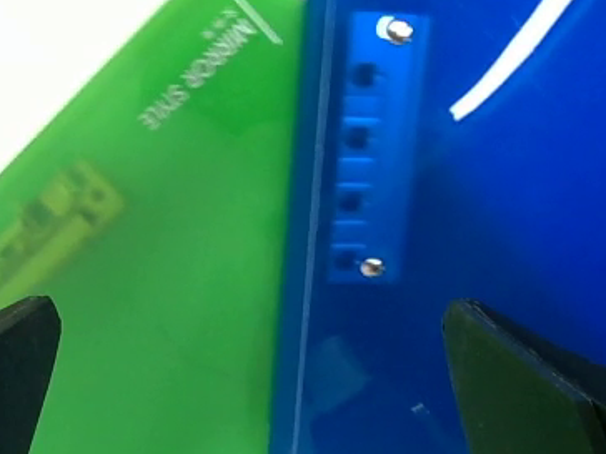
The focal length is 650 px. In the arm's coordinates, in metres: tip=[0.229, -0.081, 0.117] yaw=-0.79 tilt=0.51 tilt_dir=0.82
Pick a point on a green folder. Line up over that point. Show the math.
Green folder: at (139, 213)
Where the gripper would land: (266, 179)
Offset right in the image ≈ -0.050 m
Offset up in the image ≈ -0.014 m
Image right, in the arm's axes = (cos(yaw), sin(yaw)) = (cos(-0.79), sin(-0.79)) = (0.704, -0.710)
Image up, in the arm's axes = (-sin(yaw), cos(yaw)) = (0.710, 0.704)
Move = offset right × image right + offset up × image up = -0.050 × (0.704, -0.710) + (-0.014) × (0.710, 0.704) = (-0.045, 0.026) m
New position = tip + move = (0.229, -0.081) + (-0.045, 0.026) = (0.184, -0.055) m
Distance to move = √((-0.045)² + 0.026²) = 0.052 m
Lined up before the move (within 0.02 m)? 0.052 ≥ 0.02, so no
